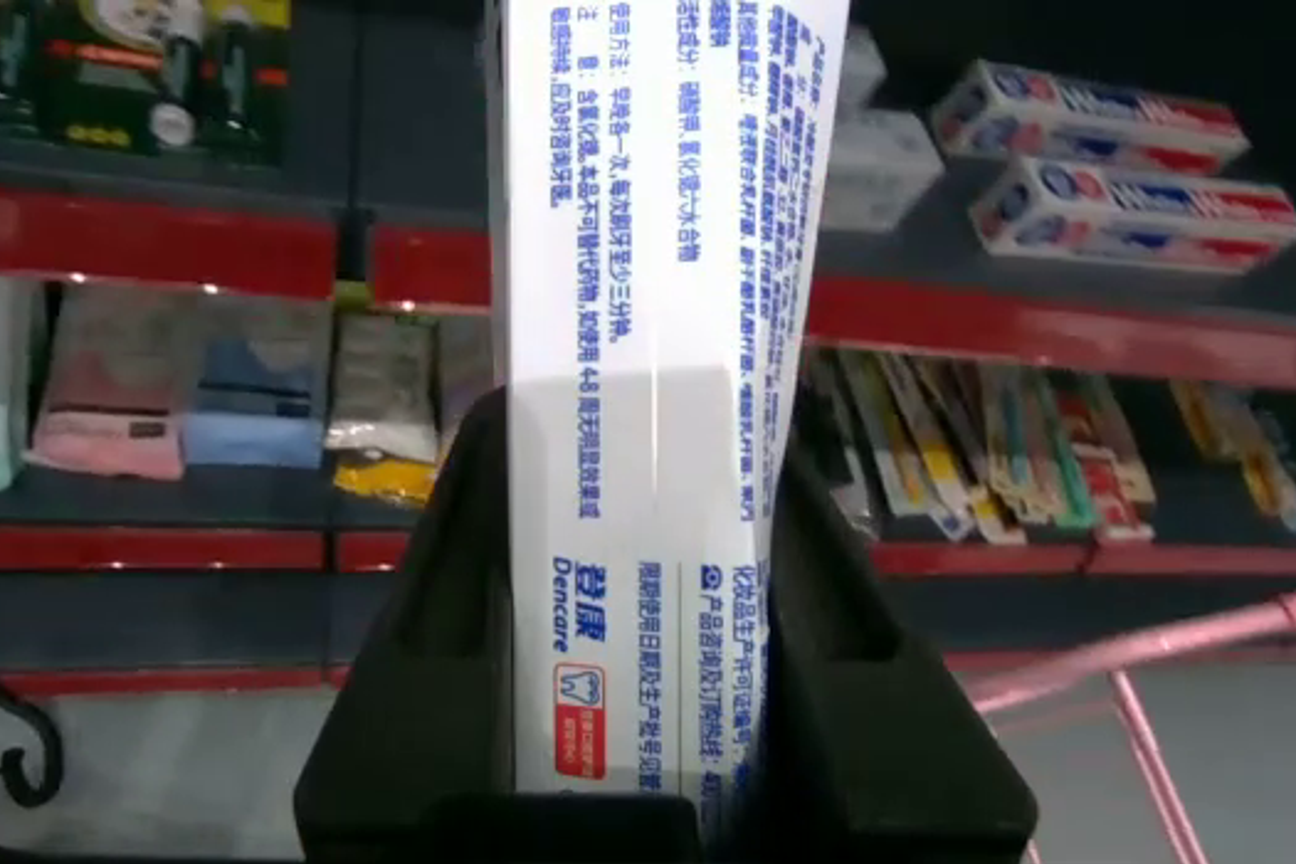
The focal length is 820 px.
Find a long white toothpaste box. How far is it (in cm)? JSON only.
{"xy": [1065, 211], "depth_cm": 45.4}
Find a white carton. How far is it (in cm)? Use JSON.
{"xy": [884, 169], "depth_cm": 41.4}
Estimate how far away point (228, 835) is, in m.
1.032
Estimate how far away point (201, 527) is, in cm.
70.4
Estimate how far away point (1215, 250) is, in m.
0.511
